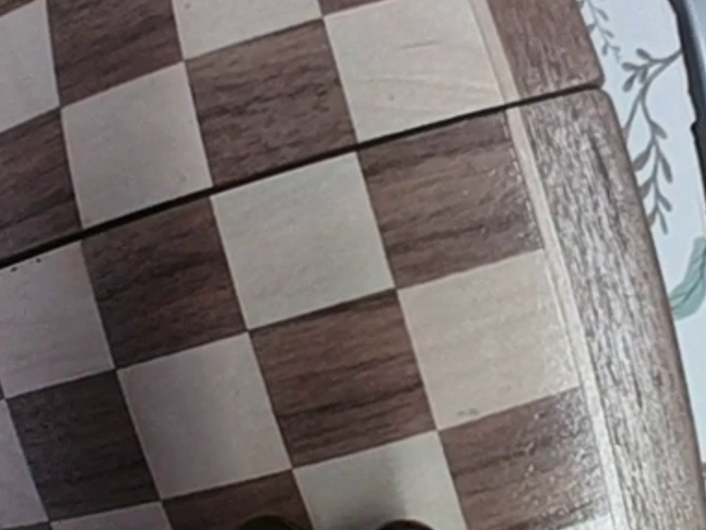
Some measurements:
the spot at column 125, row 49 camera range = 12.7cm
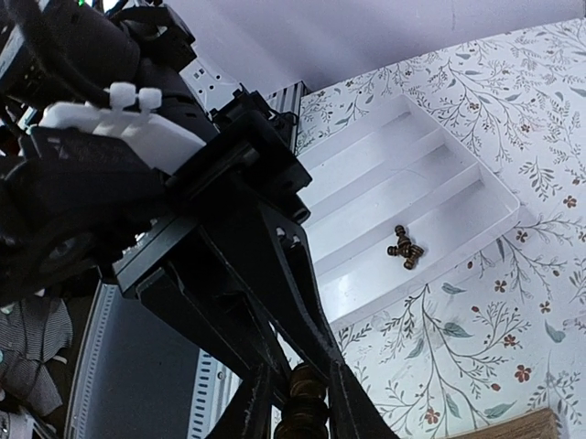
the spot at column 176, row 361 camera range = 42.9cm
